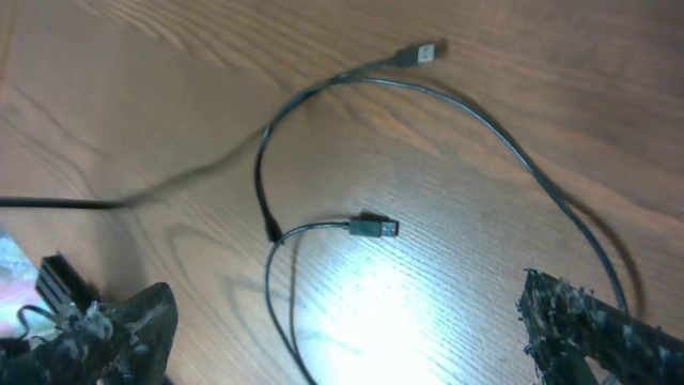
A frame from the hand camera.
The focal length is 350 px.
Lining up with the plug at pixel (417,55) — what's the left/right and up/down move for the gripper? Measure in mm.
64 to the right; 54 up
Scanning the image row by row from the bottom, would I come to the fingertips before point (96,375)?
no
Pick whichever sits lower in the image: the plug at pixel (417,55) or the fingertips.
the fingertips
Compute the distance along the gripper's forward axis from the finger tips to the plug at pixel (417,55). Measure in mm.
239
